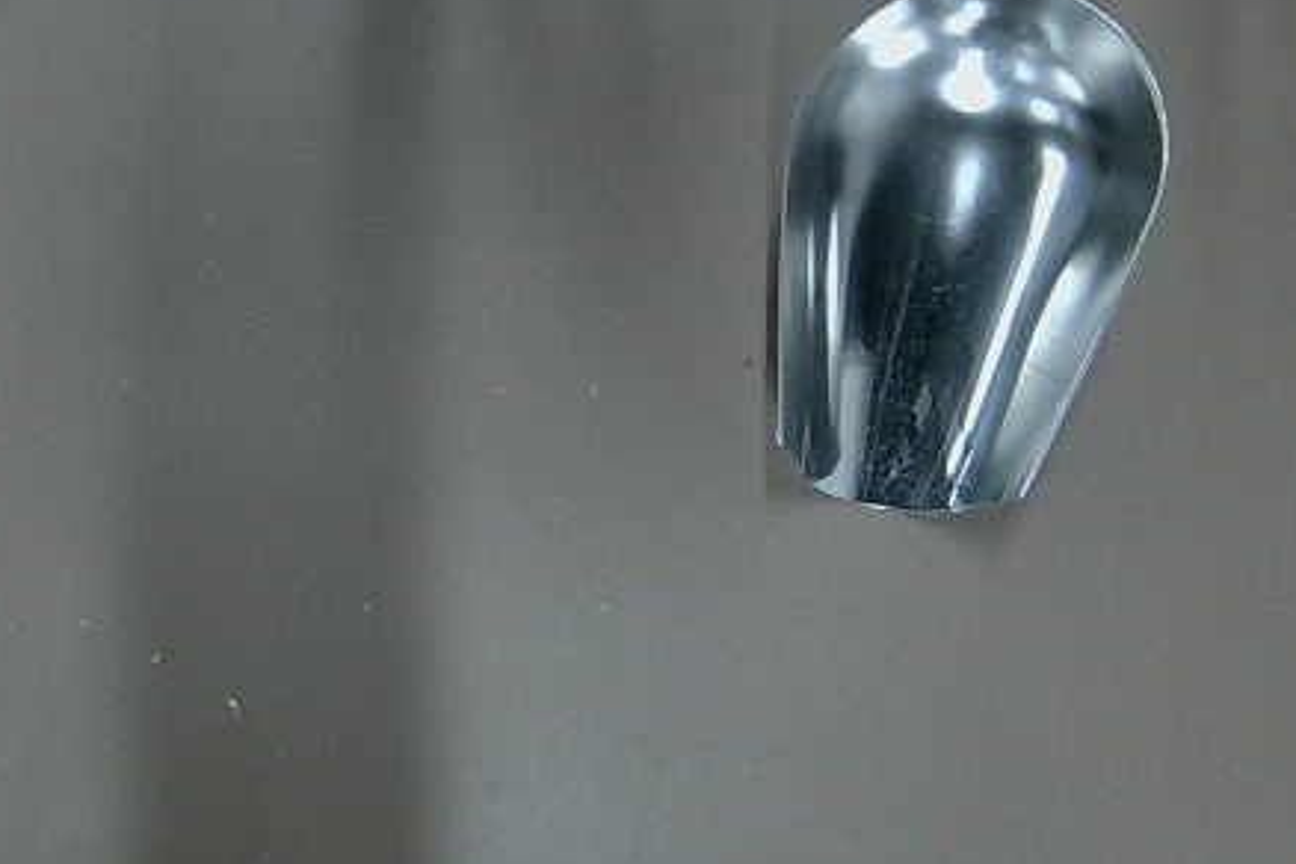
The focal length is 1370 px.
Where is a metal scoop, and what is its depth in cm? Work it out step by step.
Position in the image: (977, 152)
Edges: (849, 35), (1157, 94)
Span in the image = √((1157 - 849)² + (94 - 35)²) = 314 px
Physical span ≈ 7.8 cm
Depth = focal length × physical span / span in the image = 1370 × 7.8 / 314 = 34.0 cm
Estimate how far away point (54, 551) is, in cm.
40.8
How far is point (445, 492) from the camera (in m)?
0.402
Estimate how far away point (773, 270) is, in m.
0.399
